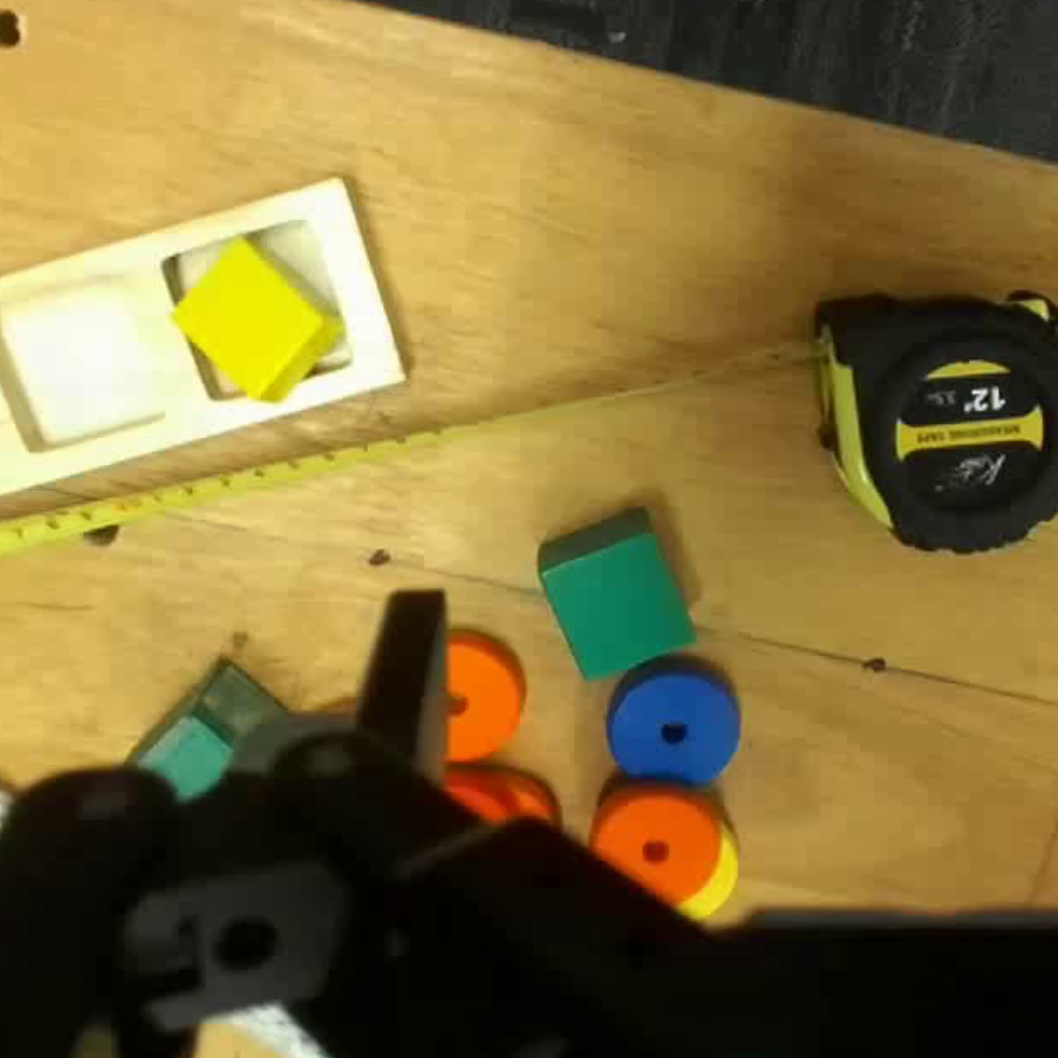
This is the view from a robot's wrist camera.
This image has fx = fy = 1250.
### Would 'it's to the left of the square yellow block at pixel [254, 326]' be a correct hint for locating the tape measure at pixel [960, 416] in this photo?
No

### With a horizontal ruler's zero at the left edge of the photo, which has the smaller reading, the tape measure or the square yellow block at pixel [254, 326]?
The square yellow block

### For the sentence 'the square yellow block at pixel [254, 326] is ___ than the wooden board at pixel [28, 377]', which word would give a correct statement, bigger or smaller?
Smaller

### If the wooden board at pixel [28, 377] were tagged 'small' and the square yellow block at pixel [254, 326] tagged 'large', would the tags be wrong?
Yes

